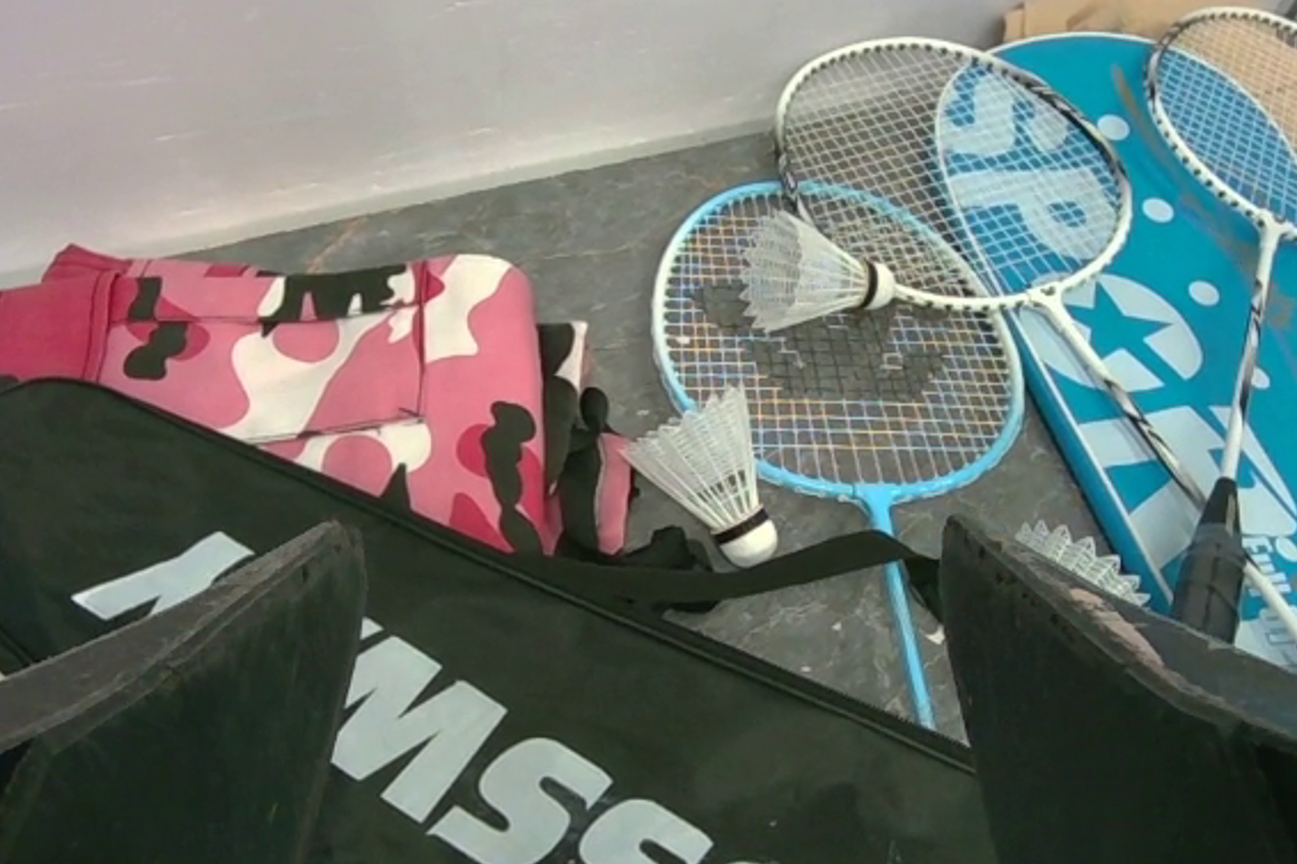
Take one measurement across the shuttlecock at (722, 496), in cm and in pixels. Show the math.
Real span ≈ 7.6 cm
Edges: (680, 417), (758, 563)
Span in the image = √((758 − 680)² + (563 − 417)²) = 166 px
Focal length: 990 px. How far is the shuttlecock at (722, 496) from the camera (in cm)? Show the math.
Distance from the camera = focal length × real span ÷ span in the image = 990 × 7.6 ÷ 166 = 45.3 cm
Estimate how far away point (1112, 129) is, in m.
0.65
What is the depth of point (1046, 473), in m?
0.51
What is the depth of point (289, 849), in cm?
11.7
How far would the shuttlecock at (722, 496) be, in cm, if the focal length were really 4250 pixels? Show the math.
Distance from the camera = focal length × real span ÷ span in the image = 4250 × 7.6 ÷ 166 = 194.6 cm
